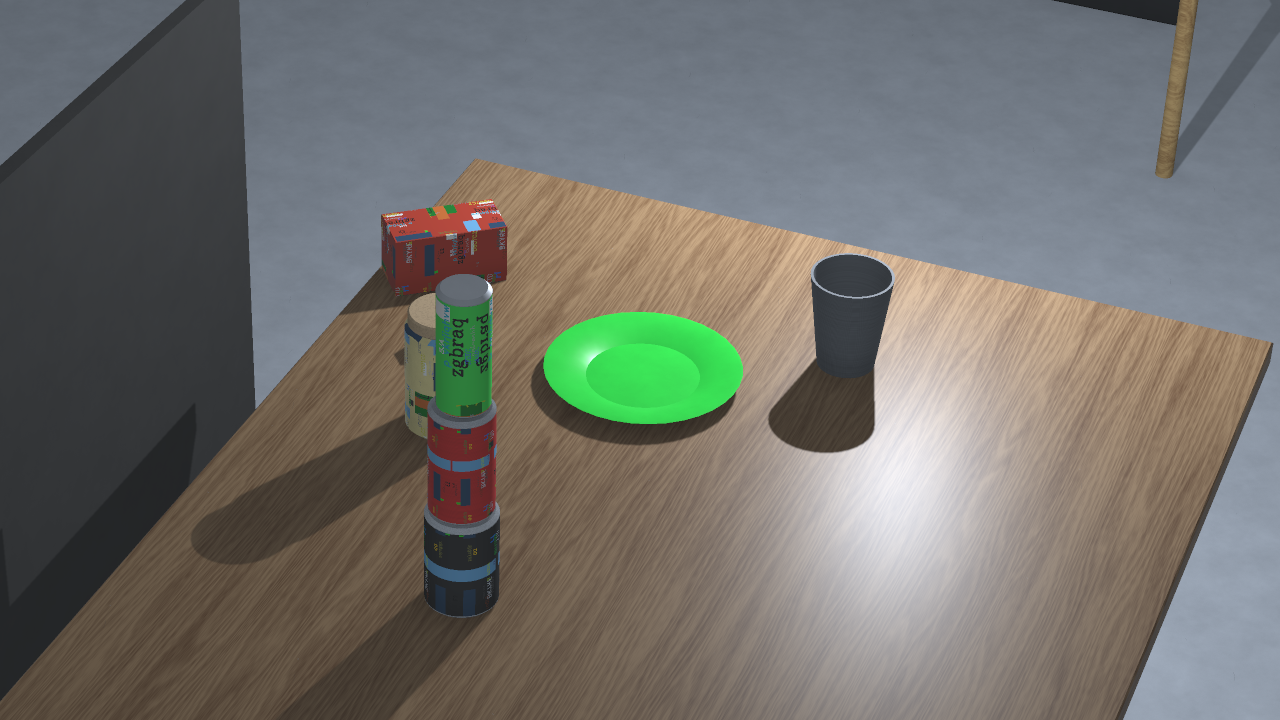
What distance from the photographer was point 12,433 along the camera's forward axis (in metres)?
3.61

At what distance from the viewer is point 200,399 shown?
13.368ft

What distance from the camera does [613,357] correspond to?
11.579 feet

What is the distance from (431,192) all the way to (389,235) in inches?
55.53

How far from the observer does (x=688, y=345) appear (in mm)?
3546

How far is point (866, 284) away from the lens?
3.53 meters

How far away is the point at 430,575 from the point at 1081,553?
67.0 cm

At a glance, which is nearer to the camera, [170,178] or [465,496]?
[465,496]

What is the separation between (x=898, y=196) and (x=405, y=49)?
0.91 m

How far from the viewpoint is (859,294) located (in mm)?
3536

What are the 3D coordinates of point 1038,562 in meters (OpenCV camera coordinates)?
(0.405, 0.206, 3.253)

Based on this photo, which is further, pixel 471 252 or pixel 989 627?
pixel 471 252

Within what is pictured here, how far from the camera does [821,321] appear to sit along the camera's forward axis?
11.436 ft

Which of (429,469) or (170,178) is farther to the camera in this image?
(170,178)

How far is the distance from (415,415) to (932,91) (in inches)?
84.49

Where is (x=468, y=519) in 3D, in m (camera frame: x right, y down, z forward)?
(-0.165, 0.154, 3.081)

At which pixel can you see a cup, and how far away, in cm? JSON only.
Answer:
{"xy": [849, 312], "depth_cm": 345.7}

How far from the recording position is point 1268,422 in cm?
456.4
